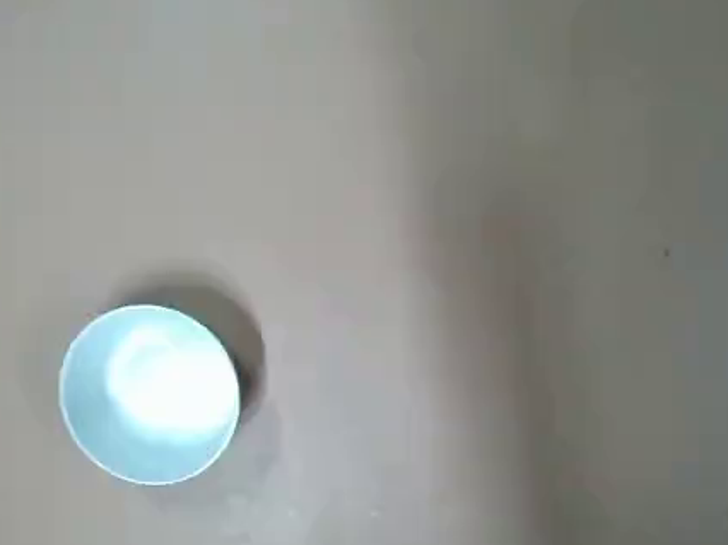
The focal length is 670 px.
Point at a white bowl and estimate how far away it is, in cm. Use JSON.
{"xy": [147, 393], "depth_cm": 46.9}
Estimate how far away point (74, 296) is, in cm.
46.8
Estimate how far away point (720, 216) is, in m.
0.437
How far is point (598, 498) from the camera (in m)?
0.469
